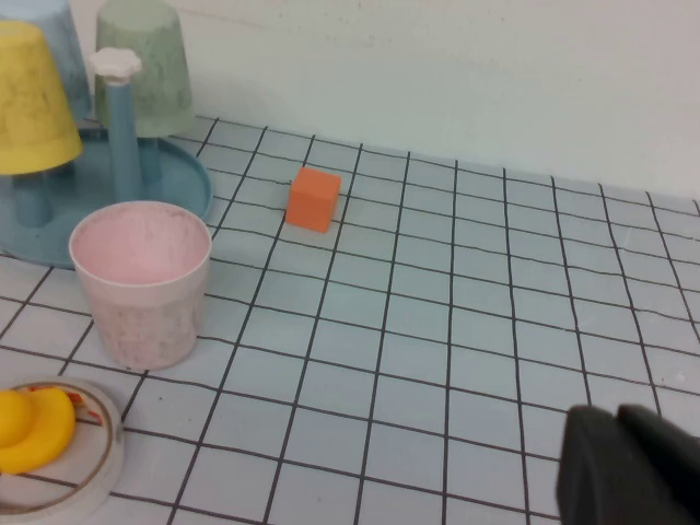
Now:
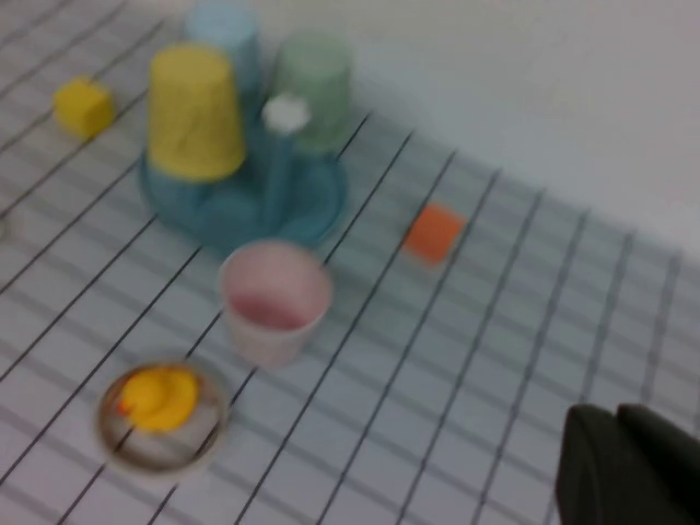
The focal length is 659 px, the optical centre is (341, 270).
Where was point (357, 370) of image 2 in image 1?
[268, 346]
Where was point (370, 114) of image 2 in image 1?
[218, 120]
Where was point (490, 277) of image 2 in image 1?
[385, 233]
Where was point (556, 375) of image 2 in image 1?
[481, 304]
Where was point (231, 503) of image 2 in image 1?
[147, 523]
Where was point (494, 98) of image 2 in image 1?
[336, 64]
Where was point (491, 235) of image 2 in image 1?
[374, 199]
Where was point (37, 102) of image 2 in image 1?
out of view
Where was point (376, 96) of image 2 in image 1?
[219, 98]
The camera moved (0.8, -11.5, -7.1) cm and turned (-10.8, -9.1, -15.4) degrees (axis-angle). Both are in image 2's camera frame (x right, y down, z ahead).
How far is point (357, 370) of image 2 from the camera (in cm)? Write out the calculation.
Match in image 1: (268, 346)
Lens distortion: small
Corrected for the turn = (268, 346) rotated by (10.8, 9.1, 15.4) degrees = (371, 215)
Disparity in y = 215 − 370 = -155 px
Pixels from centre = 215 − 270 = -55 px
Depth = (focal length × move down − pixels from centre × move ahead) / disparity = (659 × (-11.5) − (-55) × (-7.1)) / (-155) = (-7578.5 − 390.5) / (-155) = -7969 / (-155) = 51.4 cm
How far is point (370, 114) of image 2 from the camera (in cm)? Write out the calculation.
Match in image 1: (218, 120)
Lens distortion: small
Corrected for the turn = (218, 120) rotated by (10.8, 9.1, 15.4) degrees = (382, -29)
Disparity in y = -29 − 114 = -143 px
Pixels from centre = -29 − 270 = -299 px
Depth = (focal length × move down − pixels from centre × move ahead) / disparity = (659 × (-11.5) − (-299) × (-7.1)) / (-143) = (-7578.5 − 2122.9) / (-143) = -9701.4 / (-143) = 67.8 cm
